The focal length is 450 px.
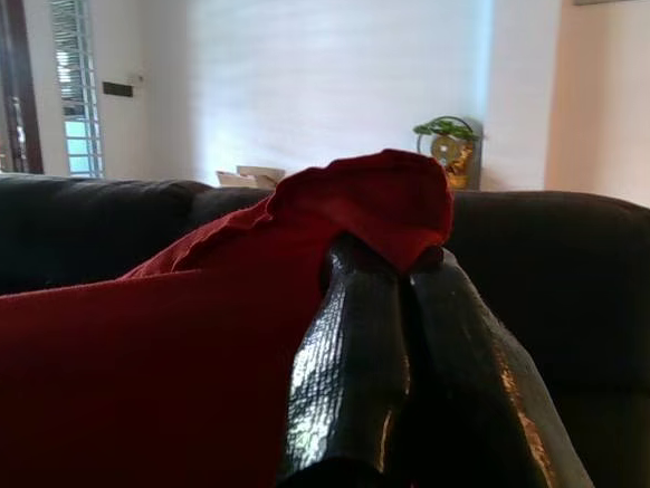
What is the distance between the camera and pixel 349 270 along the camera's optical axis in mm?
72

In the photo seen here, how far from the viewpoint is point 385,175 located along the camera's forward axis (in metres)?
0.094

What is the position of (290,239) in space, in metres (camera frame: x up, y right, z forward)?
(0.001, -0.008, 0.102)

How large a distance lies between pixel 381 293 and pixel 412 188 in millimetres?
33

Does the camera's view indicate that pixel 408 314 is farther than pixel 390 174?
No

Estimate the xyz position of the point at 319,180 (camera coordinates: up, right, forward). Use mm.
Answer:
(14, -1, 99)

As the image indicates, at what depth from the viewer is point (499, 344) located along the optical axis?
6.1 centimetres

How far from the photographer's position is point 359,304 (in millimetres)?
65

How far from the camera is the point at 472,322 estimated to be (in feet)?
0.206

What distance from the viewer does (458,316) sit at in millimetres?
63

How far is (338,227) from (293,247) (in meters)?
0.015

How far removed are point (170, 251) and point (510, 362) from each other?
97mm

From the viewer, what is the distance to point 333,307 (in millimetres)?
66

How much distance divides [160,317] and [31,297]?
0.130 ft

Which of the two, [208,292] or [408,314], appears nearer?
[408,314]

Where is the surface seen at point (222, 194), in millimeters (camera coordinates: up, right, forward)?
(86, -177, 785)

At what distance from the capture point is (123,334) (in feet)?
0.322

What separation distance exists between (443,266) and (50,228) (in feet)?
3.018

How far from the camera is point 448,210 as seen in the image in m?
0.091

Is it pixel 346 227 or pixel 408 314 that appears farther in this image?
pixel 346 227
